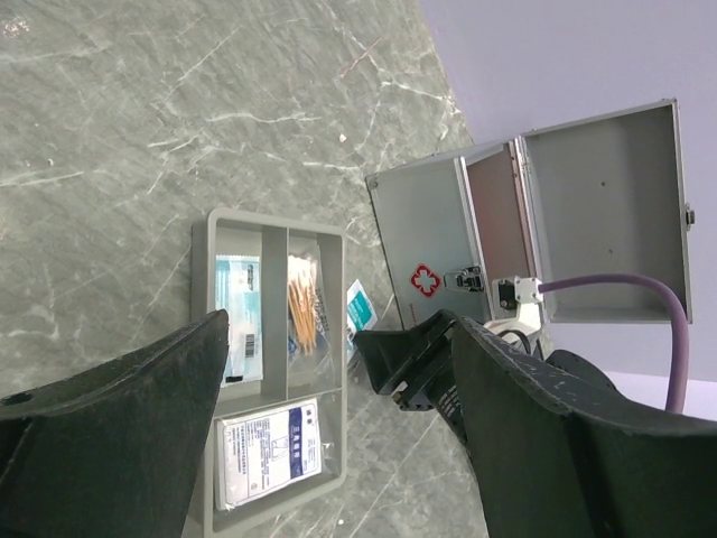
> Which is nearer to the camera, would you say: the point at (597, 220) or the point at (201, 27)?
the point at (201, 27)
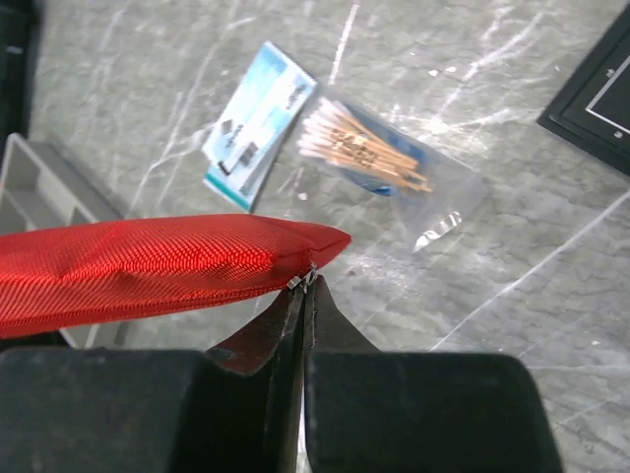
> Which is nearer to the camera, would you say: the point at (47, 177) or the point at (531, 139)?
the point at (531, 139)
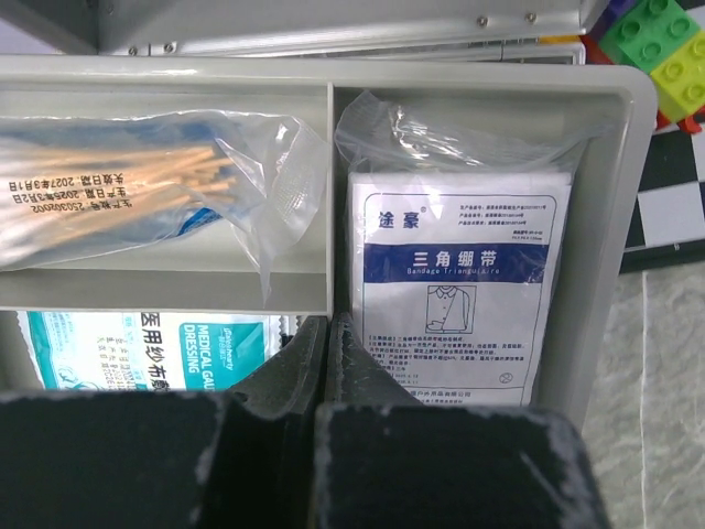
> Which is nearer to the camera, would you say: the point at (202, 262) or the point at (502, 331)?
the point at (502, 331)
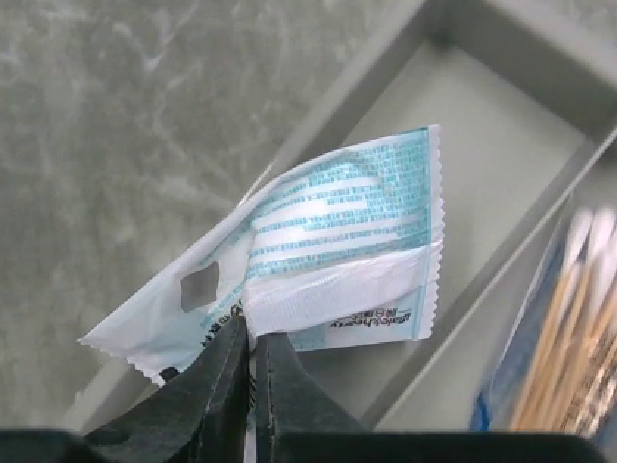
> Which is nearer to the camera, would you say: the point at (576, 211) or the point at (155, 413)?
the point at (155, 413)
